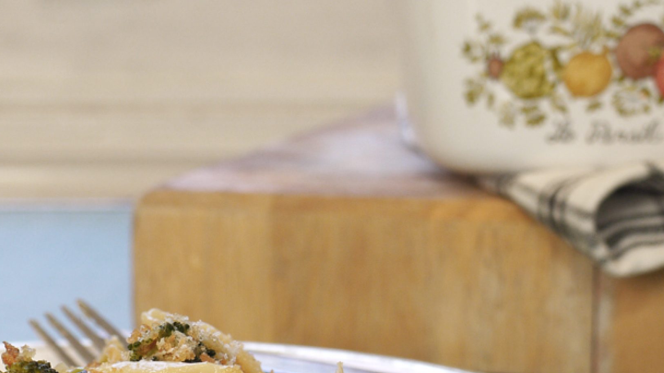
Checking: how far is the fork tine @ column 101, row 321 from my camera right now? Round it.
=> About 52 centimeters.
